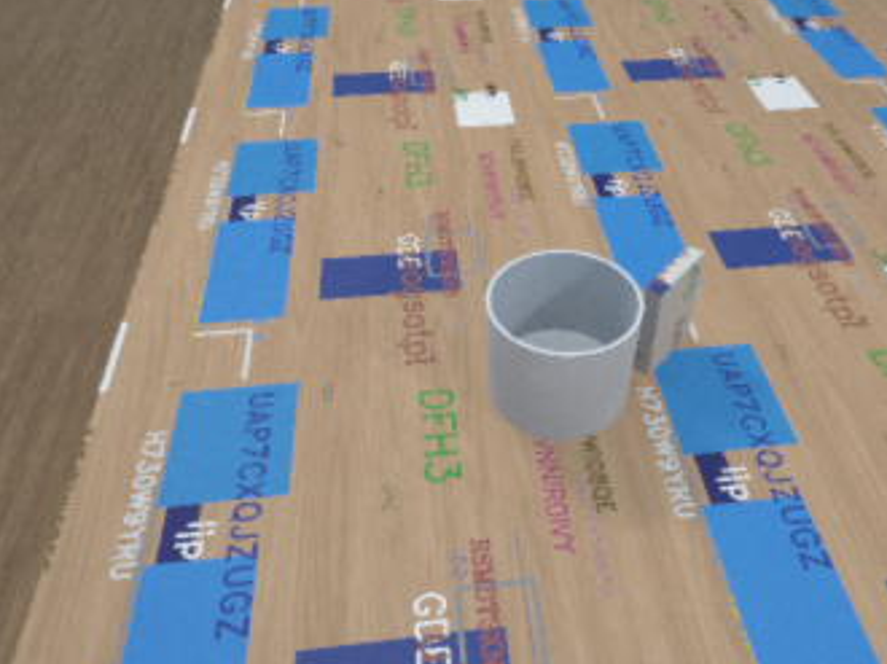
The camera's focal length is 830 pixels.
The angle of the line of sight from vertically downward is 46°.
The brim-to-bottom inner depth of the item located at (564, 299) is 53 millimetres.
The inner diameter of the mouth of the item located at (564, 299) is 71 millimetres.
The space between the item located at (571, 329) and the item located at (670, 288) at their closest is 5 millimetres.
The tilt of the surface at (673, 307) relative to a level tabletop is 89°.
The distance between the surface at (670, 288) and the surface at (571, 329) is 68 millimetres.
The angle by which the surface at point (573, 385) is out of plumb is 2°.
